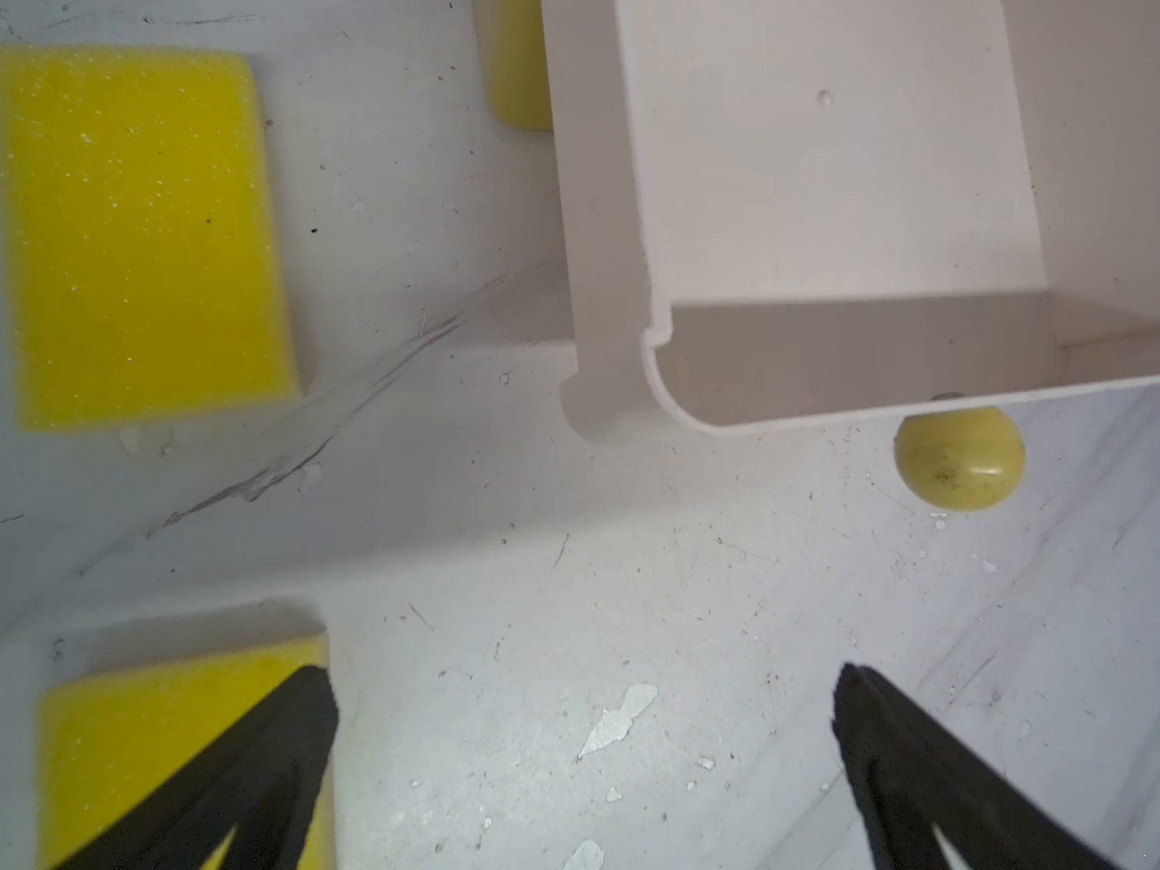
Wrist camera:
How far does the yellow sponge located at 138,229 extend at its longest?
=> My estimate is 12 centimetres.
